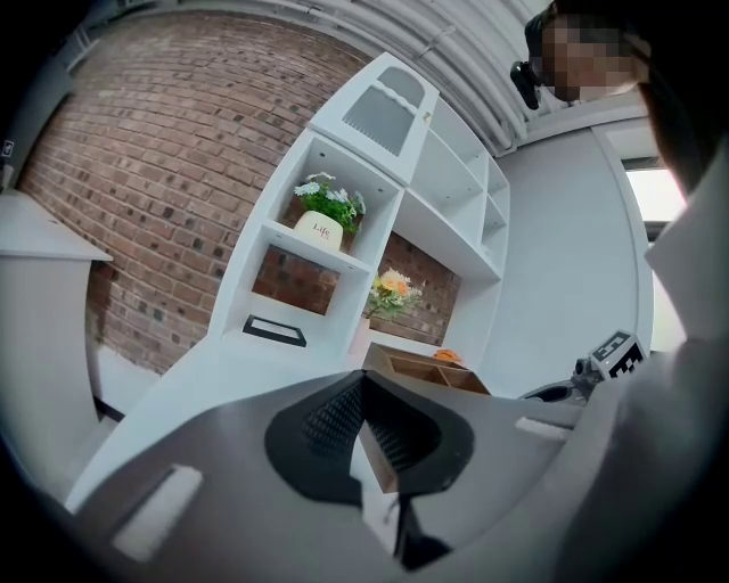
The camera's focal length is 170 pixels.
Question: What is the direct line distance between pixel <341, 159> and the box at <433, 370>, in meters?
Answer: About 0.499 meters, straight-line.

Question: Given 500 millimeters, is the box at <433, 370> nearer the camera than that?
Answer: yes

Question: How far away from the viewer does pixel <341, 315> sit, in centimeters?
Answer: 45.7 centimeters, roughly.

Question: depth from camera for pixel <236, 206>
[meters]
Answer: Roughly 0.498 meters.

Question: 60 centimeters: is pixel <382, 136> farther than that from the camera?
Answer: no

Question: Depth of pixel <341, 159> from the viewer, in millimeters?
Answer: It's about 374 millimeters away.

